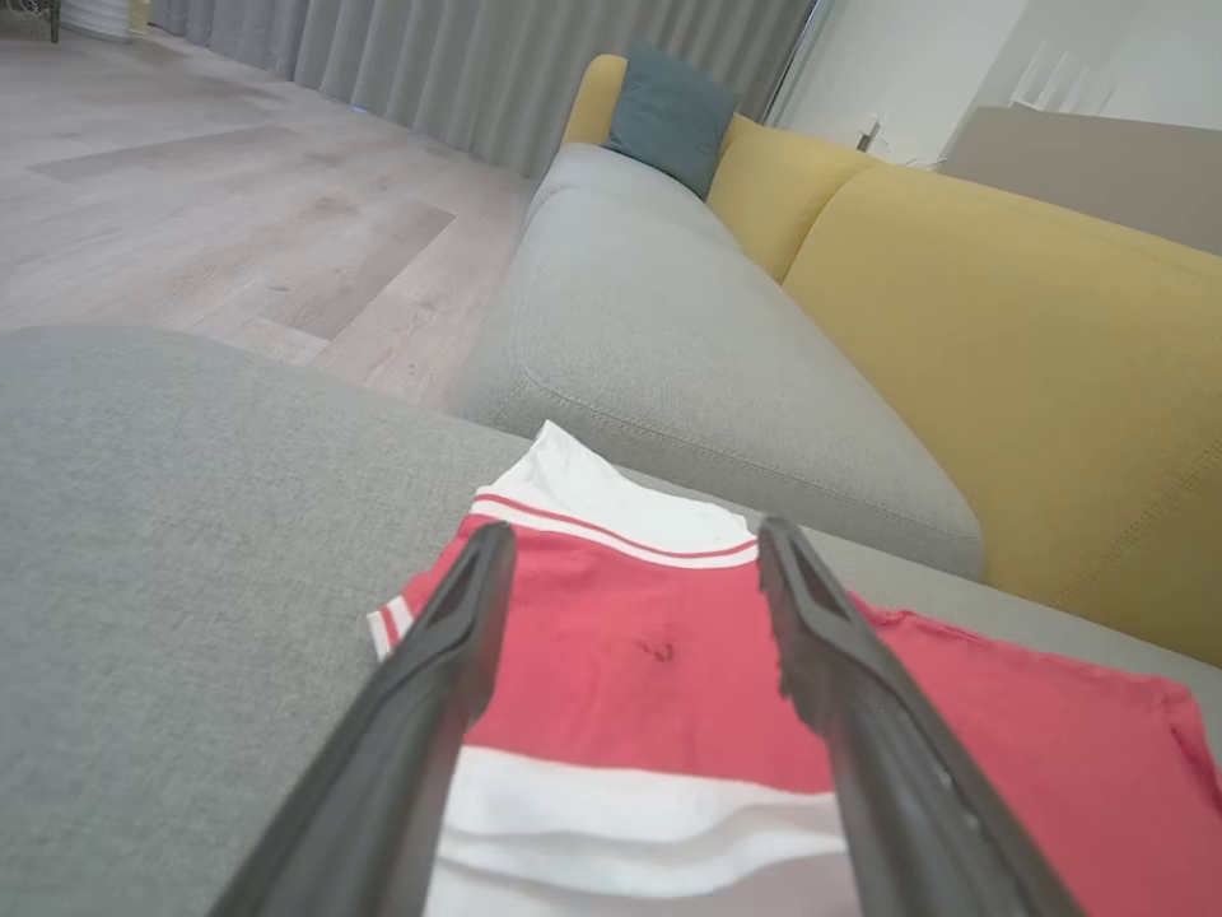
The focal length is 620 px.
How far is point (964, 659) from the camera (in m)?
0.320
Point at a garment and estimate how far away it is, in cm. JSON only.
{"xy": [560, 832], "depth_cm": 15.2}
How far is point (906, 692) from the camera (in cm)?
7.2
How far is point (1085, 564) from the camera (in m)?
0.615
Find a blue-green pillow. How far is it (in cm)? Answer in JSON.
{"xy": [674, 110], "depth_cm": 237.0}
